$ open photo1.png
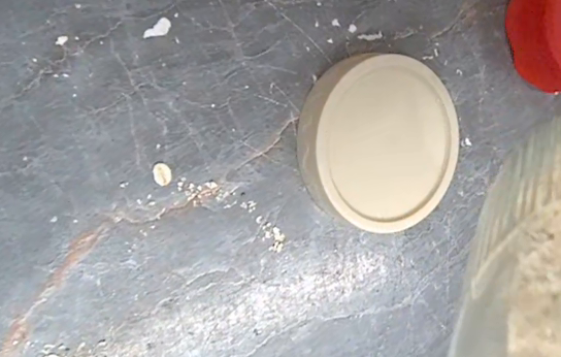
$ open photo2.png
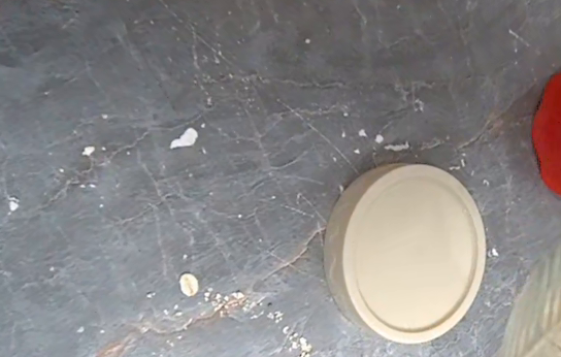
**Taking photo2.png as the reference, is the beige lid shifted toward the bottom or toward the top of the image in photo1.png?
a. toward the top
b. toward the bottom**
a

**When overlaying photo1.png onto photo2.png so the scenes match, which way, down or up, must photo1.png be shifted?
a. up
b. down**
b

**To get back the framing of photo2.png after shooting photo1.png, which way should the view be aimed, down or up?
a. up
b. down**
a

